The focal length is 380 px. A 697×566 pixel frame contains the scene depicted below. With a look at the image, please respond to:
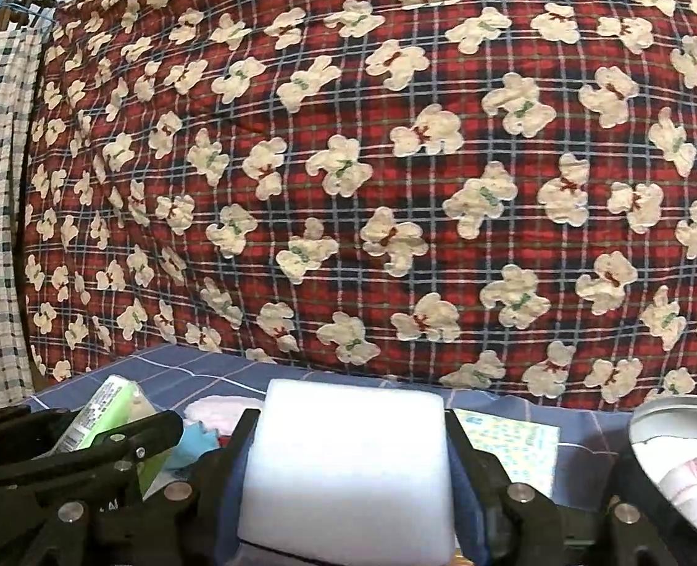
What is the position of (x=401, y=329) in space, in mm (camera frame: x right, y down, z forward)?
(61, 53, 429)

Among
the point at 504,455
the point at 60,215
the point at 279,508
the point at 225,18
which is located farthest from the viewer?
the point at 60,215

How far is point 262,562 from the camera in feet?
0.58

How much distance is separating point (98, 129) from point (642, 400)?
0.94 meters

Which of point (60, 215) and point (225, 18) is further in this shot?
point (60, 215)

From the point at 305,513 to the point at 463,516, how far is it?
0.128 feet

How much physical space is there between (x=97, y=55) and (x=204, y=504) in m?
0.82

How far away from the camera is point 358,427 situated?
10.0 centimetres

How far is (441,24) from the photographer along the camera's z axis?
36.4 cm

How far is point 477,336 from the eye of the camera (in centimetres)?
40.6

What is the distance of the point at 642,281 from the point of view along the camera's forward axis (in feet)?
1.10

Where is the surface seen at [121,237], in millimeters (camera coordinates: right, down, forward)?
(-410, -91, 598)

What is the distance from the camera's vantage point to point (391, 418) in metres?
0.10

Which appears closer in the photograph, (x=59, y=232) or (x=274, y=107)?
(x=274, y=107)

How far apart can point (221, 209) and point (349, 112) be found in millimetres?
207

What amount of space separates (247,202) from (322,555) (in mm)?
435

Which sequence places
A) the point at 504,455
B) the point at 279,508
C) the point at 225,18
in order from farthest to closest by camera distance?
the point at 225,18 → the point at 504,455 → the point at 279,508

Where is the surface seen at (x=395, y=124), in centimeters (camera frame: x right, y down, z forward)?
(5.1, -17.4, 38.7)

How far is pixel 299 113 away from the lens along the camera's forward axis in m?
0.42

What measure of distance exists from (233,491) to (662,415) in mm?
387

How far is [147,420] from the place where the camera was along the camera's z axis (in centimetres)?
14.9

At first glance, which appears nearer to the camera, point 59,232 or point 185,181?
point 185,181

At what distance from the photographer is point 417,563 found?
71 mm
